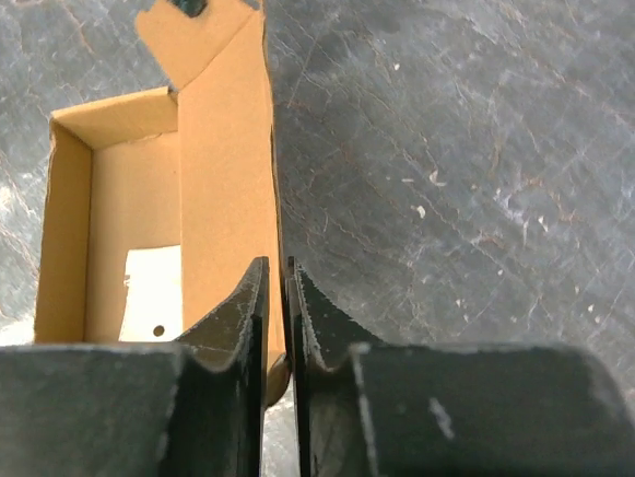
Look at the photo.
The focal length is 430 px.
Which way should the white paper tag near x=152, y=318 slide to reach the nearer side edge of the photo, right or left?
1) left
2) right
1)
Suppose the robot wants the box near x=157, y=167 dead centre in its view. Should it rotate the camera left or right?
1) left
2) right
1)
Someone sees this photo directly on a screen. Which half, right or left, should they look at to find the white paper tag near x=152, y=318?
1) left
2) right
1)
